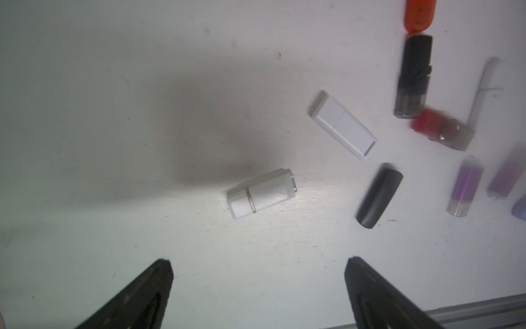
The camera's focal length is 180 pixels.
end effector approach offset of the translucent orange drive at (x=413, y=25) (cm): 9.2
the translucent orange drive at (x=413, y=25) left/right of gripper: right
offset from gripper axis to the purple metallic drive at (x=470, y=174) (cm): right by 19.1, up by 0.3
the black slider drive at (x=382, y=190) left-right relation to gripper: right
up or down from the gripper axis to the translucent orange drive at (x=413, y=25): up
